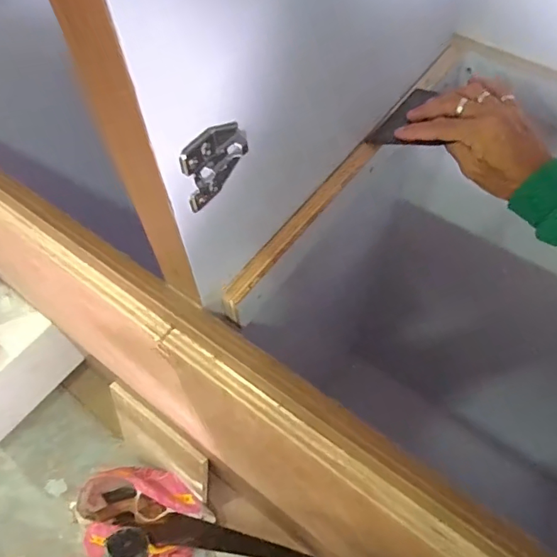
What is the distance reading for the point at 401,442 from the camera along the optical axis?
1.192 m

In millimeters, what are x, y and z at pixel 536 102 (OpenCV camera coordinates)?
(311, -212, 574)

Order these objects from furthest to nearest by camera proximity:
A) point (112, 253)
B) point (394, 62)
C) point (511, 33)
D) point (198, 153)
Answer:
point (394, 62) → point (511, 33) → point (112, 253) → point (198, 153)

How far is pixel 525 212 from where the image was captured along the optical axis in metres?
0.450

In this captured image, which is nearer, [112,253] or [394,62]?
[112,253]

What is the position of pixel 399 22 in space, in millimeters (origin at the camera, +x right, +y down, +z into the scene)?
(154, -324, 603)

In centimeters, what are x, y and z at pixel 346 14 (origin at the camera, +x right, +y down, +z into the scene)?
(8.6, -33.1, 59.8)

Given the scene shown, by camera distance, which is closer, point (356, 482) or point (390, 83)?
point (356, 482)

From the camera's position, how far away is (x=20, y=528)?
50.47 inches

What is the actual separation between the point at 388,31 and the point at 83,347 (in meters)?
0.936

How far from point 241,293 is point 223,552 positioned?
1.048 m

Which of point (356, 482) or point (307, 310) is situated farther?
point (307, 310)

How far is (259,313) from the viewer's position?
46.47 inches

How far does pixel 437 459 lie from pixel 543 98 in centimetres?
88.7

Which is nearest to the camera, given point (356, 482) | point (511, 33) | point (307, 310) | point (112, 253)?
point (356, 482)

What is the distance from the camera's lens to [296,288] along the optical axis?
3.898ft

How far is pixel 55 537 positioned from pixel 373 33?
4.633 ft

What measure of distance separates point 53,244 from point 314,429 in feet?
1.027

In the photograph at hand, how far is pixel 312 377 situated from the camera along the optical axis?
4.066 ft

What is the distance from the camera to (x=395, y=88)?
666mm

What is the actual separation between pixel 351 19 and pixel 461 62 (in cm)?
14.9

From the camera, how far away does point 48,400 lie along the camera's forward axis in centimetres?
141.5

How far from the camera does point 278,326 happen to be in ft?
3.972
